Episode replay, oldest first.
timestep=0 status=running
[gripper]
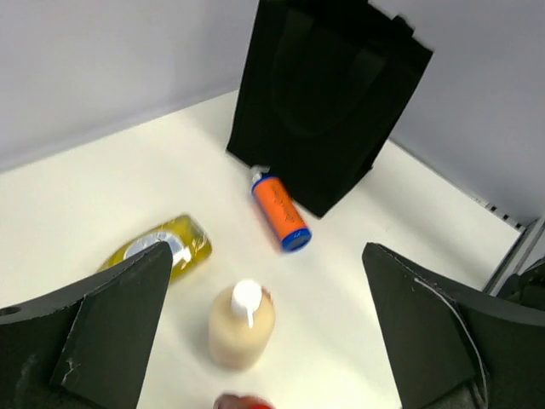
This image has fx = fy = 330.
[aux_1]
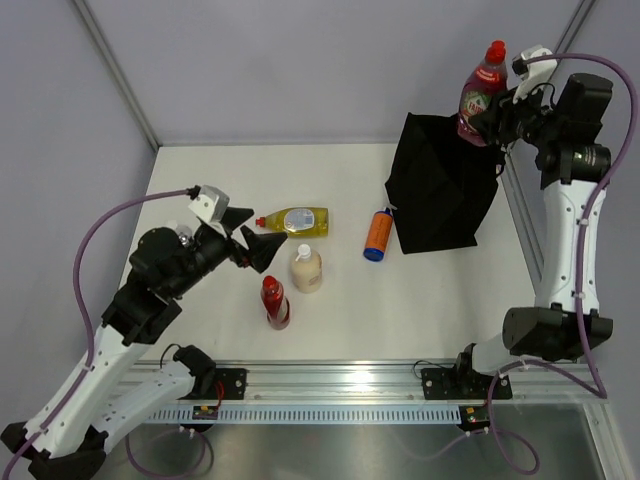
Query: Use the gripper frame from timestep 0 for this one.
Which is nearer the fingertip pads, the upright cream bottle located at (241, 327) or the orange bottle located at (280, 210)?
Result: upright cream bottle
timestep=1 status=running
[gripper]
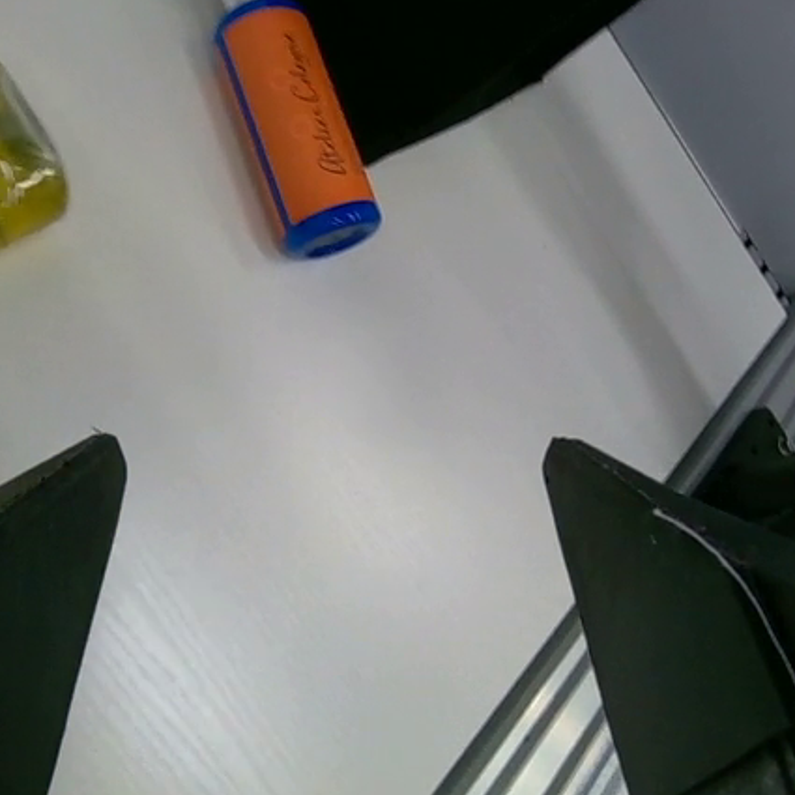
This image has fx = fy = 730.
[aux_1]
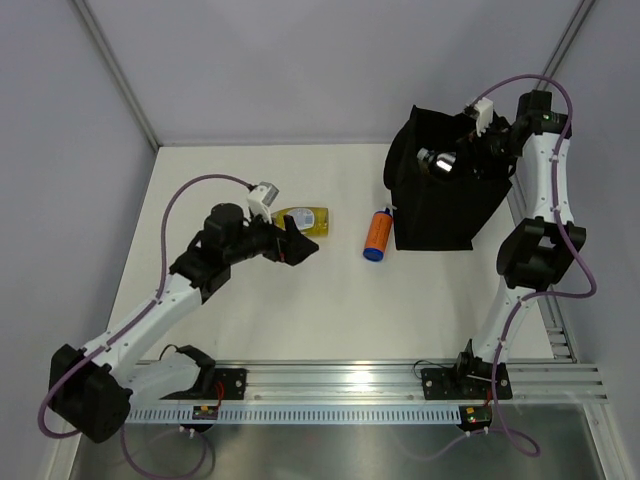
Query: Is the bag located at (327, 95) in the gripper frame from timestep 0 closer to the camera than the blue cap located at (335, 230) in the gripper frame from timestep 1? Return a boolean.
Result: false
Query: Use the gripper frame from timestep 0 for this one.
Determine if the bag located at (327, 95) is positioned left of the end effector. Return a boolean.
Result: false
